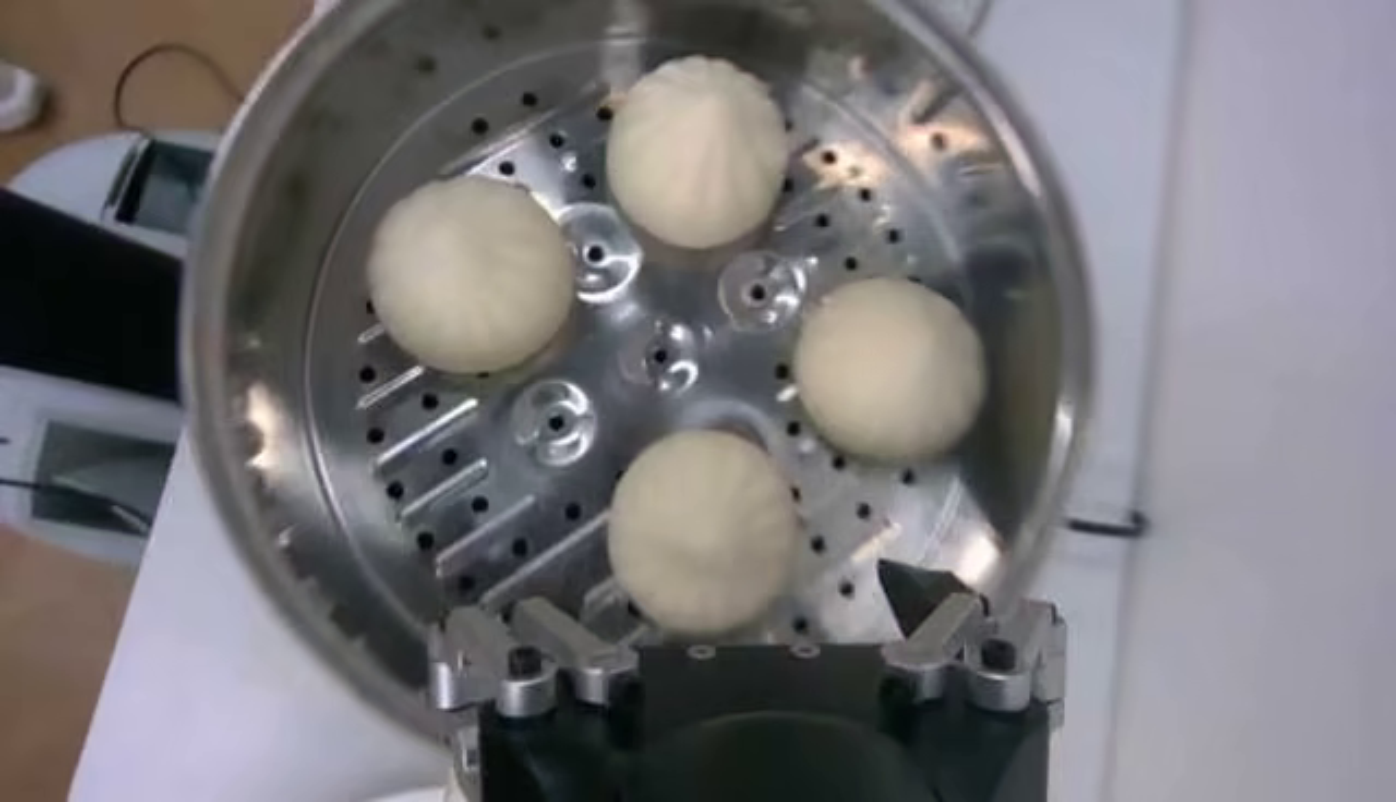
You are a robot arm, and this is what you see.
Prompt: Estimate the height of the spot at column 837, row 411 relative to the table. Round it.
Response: About 18 cm

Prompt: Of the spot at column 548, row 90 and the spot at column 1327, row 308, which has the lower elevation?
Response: The spot at column 1327, row 308

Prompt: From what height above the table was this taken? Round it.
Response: About 44 cm

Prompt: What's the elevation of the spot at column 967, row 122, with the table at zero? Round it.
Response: About 20 cm

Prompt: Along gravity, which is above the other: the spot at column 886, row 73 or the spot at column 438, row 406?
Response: The spot at column 886, row 73

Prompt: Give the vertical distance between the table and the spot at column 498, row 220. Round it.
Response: About 19 cm

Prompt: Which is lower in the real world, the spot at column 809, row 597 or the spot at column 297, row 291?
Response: The spot at column 809, row 597

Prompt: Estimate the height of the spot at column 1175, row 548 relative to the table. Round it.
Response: About 0 cm

